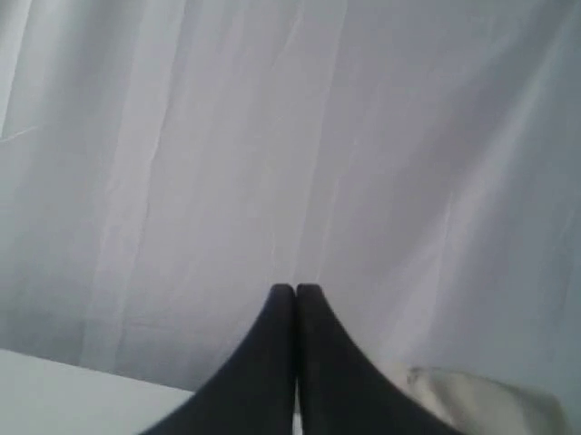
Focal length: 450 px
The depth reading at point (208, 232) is 763 mm.
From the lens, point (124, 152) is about 755 mm away.
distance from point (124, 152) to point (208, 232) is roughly 194 mm
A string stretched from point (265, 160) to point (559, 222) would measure 518 mm.
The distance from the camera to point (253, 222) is 764 mm.
